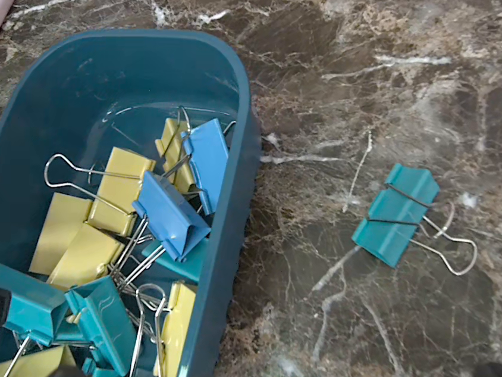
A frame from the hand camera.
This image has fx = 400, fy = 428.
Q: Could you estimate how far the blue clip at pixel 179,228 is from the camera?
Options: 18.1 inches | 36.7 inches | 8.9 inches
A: 8.9 inches
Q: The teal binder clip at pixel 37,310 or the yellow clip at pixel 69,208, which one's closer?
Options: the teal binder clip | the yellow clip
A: the teal binder clip
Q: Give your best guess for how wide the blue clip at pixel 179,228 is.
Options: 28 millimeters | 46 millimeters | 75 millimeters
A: 28 millimeters
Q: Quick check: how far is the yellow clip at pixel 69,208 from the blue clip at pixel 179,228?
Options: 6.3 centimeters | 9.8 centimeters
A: 9.8 centimeters
